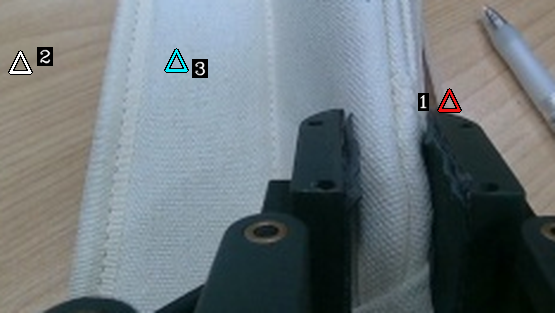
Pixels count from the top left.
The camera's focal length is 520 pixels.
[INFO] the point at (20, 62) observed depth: 19.9 cm
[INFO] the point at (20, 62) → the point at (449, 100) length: 15.9 cm
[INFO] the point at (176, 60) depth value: 19.5 cm
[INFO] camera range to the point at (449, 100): 19.7 cm
